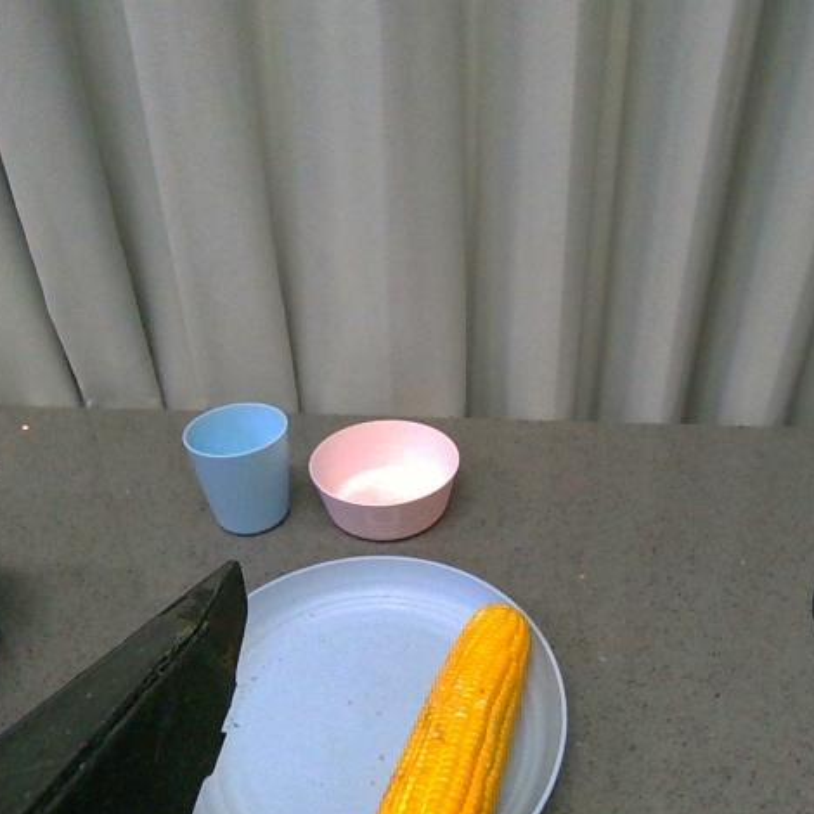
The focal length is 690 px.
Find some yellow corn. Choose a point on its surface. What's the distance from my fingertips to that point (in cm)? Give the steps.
Where the fingertips would meet: pixel (513, 579), depth: about 10.0 cm
Yellow corn: pixel (445, 783), depth: about 31.5 cm
Ahead = object depth - fingertip depth = 31.5 - 10.0 = 21.5 cm
Right of the fingertips: about -1.4 cm
Down from the fingertips: about 14.3 cm
Distance = sqrt(ahead^2 + right^2 + down^2) = sqrt(21.5^2 + (-1.4)^2 + 14.3^2) = 25.9 cm
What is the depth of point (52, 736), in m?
0.066
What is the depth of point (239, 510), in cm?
52.8
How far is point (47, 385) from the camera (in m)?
0.716
